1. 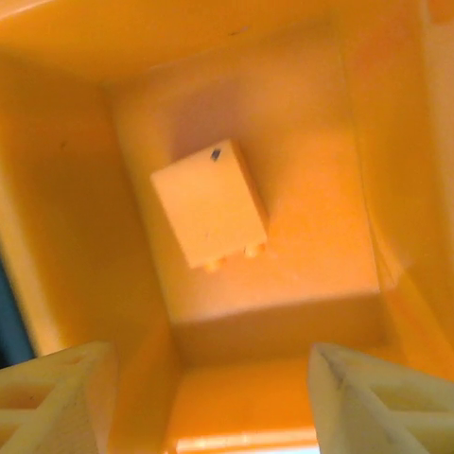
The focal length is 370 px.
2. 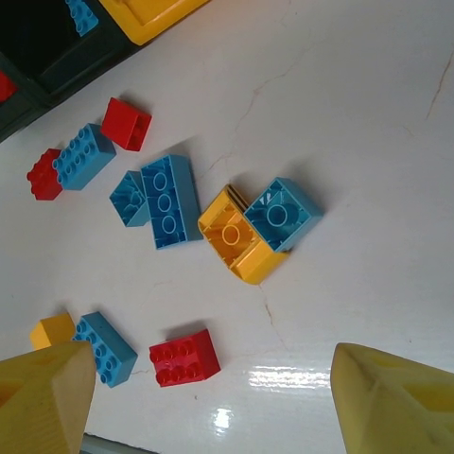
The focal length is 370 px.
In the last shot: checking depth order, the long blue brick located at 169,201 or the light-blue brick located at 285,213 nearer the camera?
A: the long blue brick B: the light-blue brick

B

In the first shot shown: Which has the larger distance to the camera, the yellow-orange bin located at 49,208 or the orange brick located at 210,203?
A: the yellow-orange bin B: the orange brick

B

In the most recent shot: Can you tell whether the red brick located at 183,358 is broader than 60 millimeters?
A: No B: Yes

A

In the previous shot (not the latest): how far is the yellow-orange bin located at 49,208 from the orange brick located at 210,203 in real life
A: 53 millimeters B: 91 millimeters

A

